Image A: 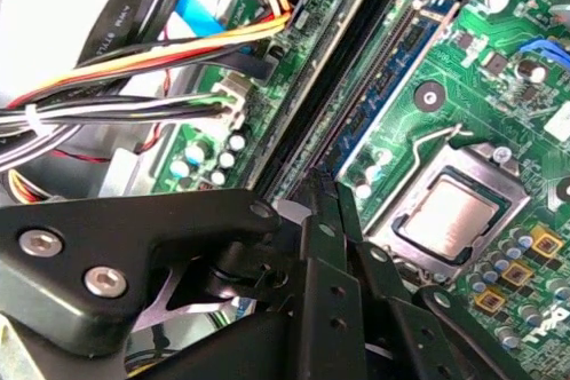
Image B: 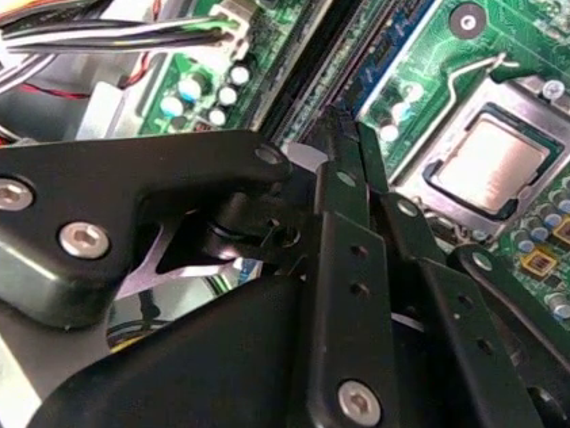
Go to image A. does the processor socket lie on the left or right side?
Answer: right
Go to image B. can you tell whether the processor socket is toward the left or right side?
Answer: right
